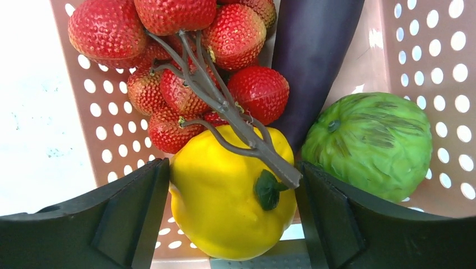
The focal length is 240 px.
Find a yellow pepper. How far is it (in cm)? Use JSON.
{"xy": [233, 230], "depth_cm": 11.8}
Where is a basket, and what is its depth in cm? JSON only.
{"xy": [410, 57], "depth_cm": 15.0}
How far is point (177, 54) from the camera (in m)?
0.120
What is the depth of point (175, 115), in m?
0.159
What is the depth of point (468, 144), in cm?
11.5
